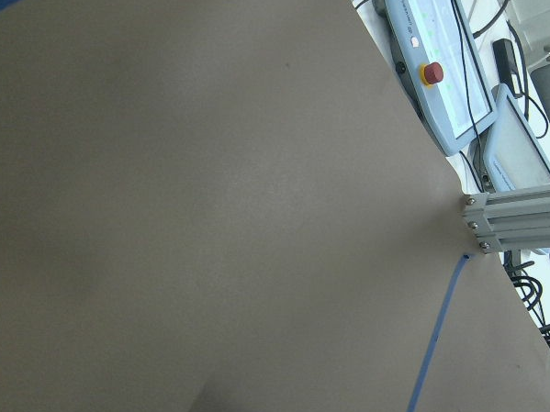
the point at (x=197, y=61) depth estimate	26.6cm
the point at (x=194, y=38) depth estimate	26.6cm
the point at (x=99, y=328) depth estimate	20.6cm
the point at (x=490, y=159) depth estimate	72.1cm
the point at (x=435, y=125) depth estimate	61.3cm
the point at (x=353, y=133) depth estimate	35.9cm
